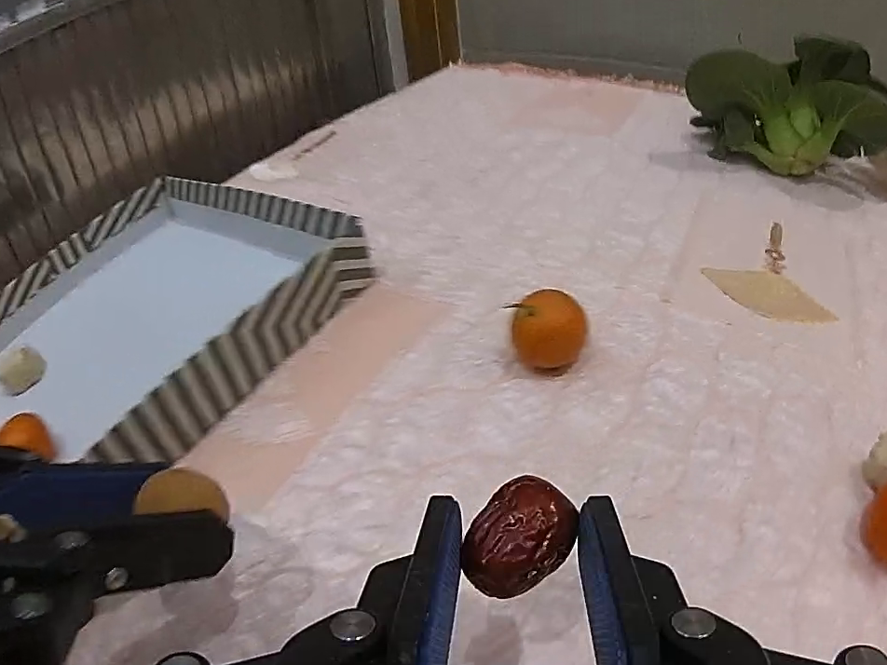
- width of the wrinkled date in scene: 2.7 centimetres
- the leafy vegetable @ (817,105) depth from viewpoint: 34.3 centimetres
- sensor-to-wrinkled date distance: 11.5 centimetres
